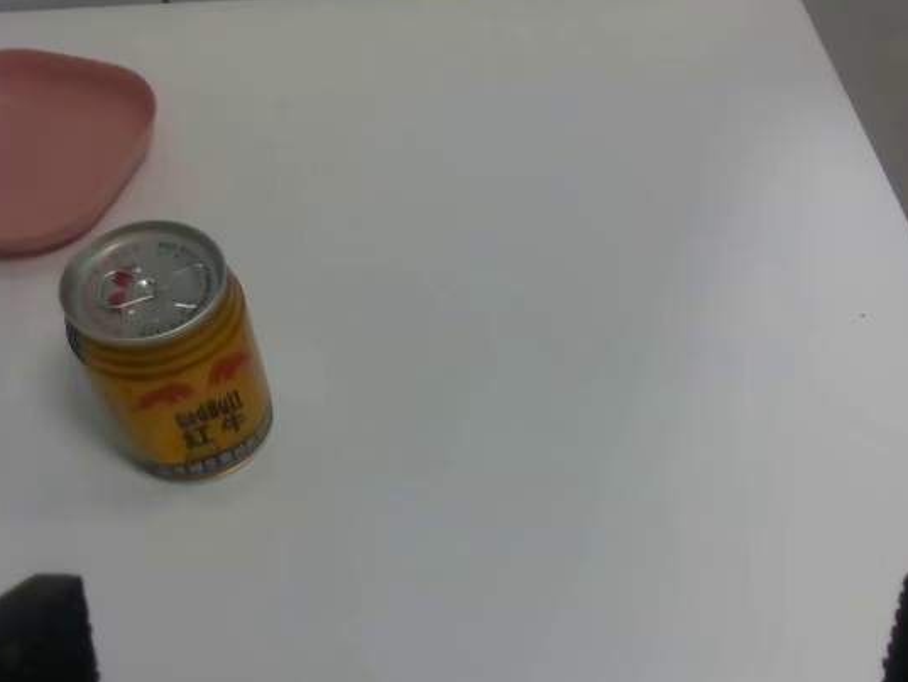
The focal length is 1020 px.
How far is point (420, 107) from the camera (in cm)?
58.0
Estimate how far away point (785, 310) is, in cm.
48.6
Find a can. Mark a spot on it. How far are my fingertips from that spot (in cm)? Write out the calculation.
Where the fingertips would meet: pixel (505, 660), depth: about 12.0 cm
Can: pixel (171, 349), depth: about 36.8 cm
Forward = object depth - fingertip depth = 36.8 - 12.0 = 24.8 cm
Right of the fingertips: about -11.1 cm
Down from the fingertips: about -4.9 cm
Straight-line distance = sqrt(forward^2 + right^2 + down^2) = sqrt(24.8^2 + (-11.1)^2 + (-4.9)^2) = 27.6 cm
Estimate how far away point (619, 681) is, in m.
0.377
